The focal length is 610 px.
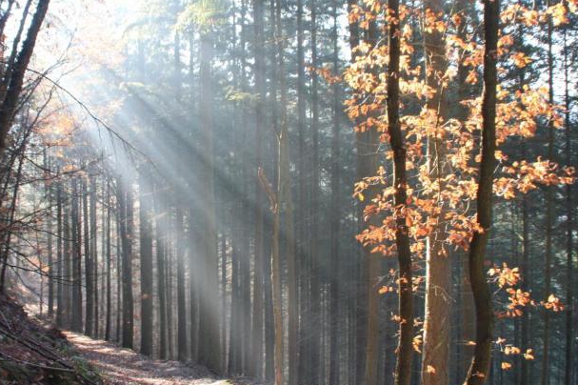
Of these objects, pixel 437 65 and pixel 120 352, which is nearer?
pixel 437 65

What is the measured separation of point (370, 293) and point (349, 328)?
1096 centimetres

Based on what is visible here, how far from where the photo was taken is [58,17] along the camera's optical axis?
972 cm

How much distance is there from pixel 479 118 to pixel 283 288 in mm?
23597

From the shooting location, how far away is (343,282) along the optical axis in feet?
86.2

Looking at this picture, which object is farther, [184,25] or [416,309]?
[416,309]

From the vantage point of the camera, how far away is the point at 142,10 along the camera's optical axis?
19.2 metres

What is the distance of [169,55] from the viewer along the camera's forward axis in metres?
24.7

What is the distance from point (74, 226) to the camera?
81.8ft

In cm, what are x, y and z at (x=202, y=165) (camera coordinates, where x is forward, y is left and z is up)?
(2265, 328, 103)

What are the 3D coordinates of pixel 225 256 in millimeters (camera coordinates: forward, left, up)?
(26357, 2796, -2768)

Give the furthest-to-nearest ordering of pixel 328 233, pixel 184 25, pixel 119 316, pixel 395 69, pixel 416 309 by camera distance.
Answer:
pixel 119 316 > pixel 328 233 > pixel 416 309 > pixel 184 25 > pixel 395 69

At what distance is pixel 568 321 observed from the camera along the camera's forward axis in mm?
22517

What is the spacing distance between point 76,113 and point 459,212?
13.5 m

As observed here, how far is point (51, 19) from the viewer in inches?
387

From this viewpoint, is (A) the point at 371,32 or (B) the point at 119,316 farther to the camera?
(B) the point at 119,316

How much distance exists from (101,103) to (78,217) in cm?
687

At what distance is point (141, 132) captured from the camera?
2330cm

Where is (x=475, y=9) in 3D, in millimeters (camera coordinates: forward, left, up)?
(9756, -2912, 2890)

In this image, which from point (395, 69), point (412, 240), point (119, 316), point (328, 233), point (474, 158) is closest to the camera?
point (395, 69)

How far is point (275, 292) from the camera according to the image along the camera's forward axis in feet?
56.6

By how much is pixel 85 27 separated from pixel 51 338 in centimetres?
849

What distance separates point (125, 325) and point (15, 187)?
18.7m
